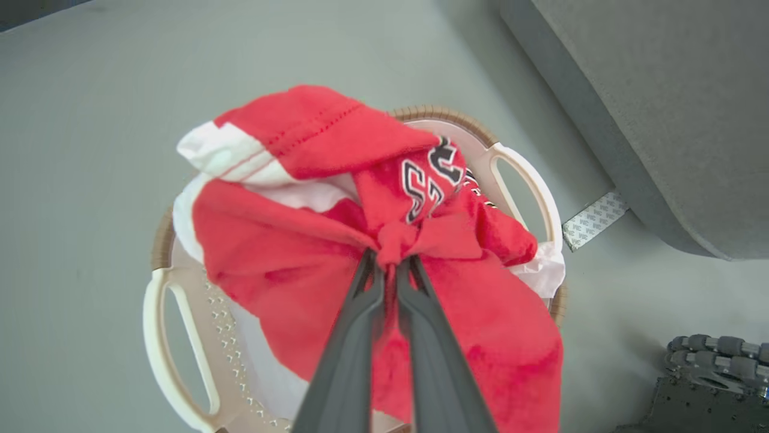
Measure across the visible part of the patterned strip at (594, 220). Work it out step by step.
Physical size: about 4.3 cm
Edges: (585, 208), (602, 231)
Apparent size = sqrt((602 - 585)^2 + (231 - 208)^2) = 29 px
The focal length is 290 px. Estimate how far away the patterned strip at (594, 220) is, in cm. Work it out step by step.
Depth = focal length * physical size / apparent size = 290 * 4.3 / 29 = 43.0 cm
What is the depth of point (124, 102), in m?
0.374
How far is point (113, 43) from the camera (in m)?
0.387
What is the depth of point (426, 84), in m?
0.443
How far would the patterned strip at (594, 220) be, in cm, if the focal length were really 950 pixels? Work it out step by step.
Depth = focal length * physical size / apparent size = 950 * 4.3 / 29 = 140.9 cm
